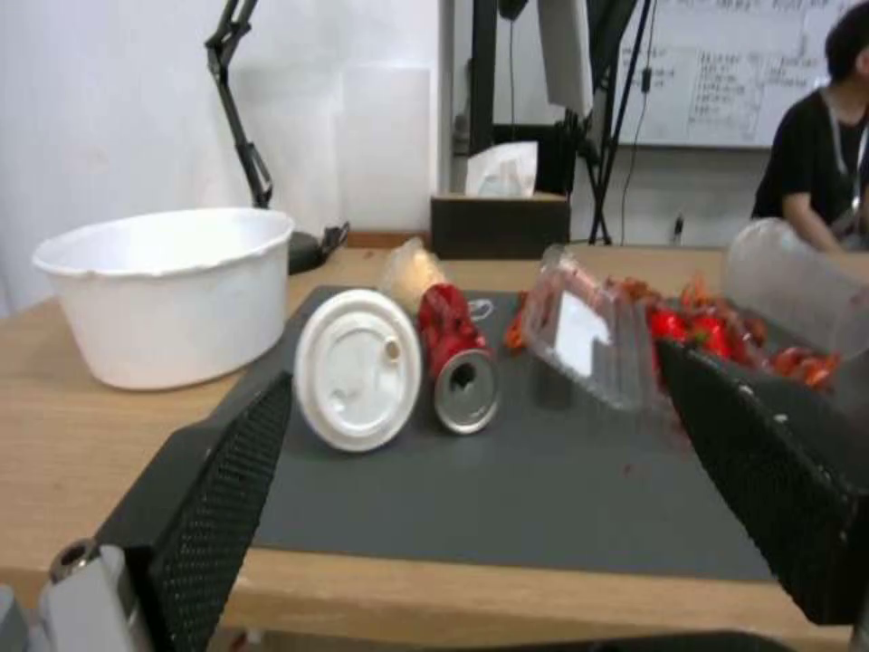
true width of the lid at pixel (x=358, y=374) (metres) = 0.09
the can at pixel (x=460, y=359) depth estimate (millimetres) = 330
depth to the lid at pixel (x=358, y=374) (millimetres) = 308
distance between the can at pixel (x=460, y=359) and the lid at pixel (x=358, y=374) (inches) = 3
